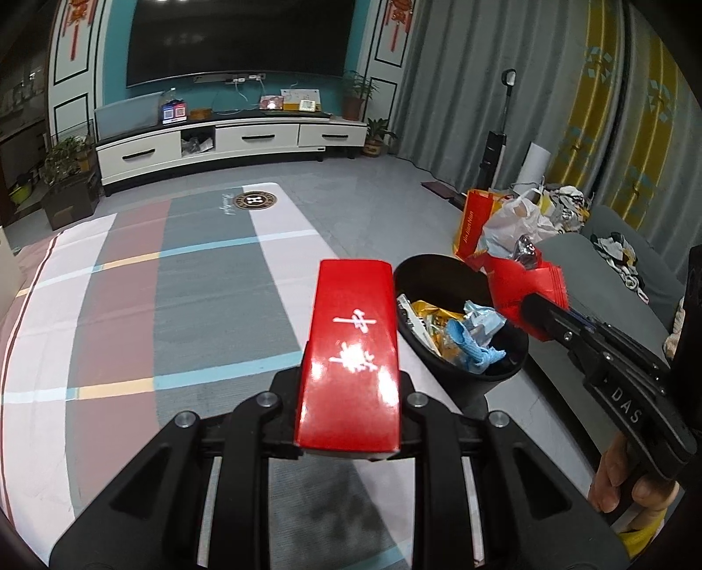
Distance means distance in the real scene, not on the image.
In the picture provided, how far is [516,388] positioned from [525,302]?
0.82 m

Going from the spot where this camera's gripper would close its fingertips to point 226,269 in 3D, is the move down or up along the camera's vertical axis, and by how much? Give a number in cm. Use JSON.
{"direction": "up", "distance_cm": 5.1}

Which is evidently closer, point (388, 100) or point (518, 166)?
point (518, 166)

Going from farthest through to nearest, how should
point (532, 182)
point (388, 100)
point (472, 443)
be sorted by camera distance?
point (388, 100)
point (532, 182)
point (472, 443)

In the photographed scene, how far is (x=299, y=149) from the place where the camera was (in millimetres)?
1835

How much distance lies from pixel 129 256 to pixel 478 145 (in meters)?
2.29

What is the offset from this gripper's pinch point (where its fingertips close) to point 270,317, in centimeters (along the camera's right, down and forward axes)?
(-7.7, 0.4, 15.7)

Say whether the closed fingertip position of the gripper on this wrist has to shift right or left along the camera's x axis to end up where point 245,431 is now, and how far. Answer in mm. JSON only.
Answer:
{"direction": "left", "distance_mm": 24}

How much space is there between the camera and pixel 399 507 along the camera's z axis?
0.16 meters

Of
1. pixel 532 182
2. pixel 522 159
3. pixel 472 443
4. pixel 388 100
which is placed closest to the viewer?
pixel 472 443

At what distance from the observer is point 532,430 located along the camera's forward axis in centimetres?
59.0

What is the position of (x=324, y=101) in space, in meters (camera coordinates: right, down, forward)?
(-0.138, -1.529, 1.905)

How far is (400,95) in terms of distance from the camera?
7.048ft

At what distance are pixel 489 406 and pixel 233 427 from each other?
840mm

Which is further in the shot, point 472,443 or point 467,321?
point 467,321

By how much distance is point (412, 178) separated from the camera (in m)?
2.07

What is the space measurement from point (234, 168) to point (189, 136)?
0.42m

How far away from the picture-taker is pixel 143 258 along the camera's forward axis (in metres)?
0.32

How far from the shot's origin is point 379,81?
1.97 meters

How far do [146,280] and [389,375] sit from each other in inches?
13.94

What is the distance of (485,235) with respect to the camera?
97.9cm

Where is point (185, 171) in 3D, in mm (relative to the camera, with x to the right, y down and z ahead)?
(-1059, -758, 1518)

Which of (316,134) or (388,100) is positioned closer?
(316,134)

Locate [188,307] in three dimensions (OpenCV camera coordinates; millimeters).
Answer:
(-176, 29, 275)

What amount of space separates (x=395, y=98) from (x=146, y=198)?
2.34m

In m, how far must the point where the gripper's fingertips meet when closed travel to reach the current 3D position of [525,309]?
0.12

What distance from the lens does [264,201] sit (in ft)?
1.58
